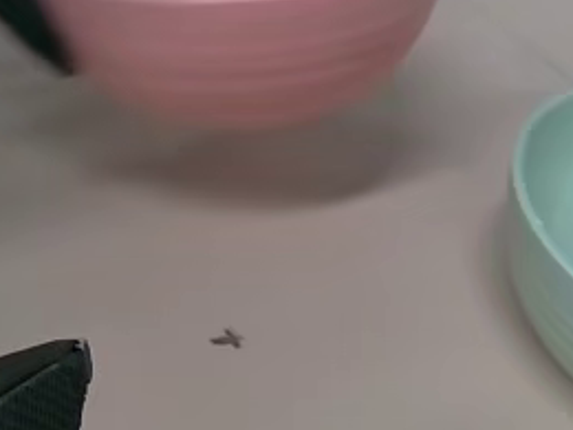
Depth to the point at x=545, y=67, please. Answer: ~391 millimeters
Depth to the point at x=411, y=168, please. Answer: ~320 millimeters
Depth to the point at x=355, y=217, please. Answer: ~296 millimeters
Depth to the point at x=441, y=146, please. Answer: ~332 millimeters
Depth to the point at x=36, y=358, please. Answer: ~93 millimeters
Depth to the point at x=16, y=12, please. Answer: ~263 millimeters
